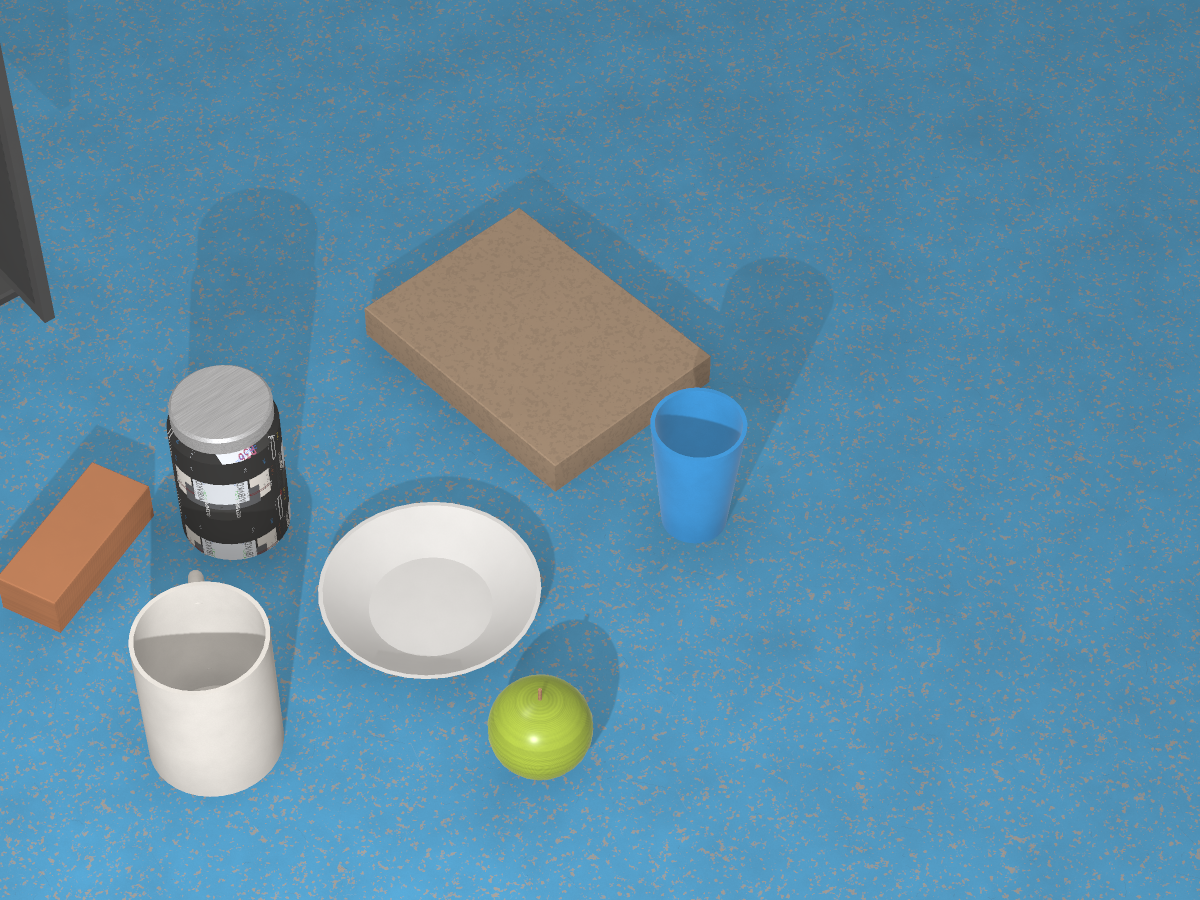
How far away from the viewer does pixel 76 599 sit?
195.0cm

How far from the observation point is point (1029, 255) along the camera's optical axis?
2.183 m

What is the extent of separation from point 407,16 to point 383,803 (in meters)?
0.758

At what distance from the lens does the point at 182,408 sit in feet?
6.264

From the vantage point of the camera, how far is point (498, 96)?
229.2 cm

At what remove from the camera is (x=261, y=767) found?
6.118ft

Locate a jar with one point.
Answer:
(228, 462)

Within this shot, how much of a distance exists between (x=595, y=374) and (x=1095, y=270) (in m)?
0.399

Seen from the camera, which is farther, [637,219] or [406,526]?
[637,219]

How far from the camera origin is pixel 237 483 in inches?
75.66

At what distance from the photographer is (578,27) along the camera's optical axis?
7.693 feet

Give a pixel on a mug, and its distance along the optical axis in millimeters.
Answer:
[203, 656], 1890 millimeters

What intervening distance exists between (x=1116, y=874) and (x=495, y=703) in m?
0.408

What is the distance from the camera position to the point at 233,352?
6.934ft

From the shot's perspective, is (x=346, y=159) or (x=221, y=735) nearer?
(x=221, y=735)

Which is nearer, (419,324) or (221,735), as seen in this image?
(221,735)

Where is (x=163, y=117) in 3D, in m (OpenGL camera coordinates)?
(-0.342, 0.261, -2.273)

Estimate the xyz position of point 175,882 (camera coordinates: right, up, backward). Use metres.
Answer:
(-0.267, -0.272, -1.823)

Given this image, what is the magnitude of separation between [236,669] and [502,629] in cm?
17.9
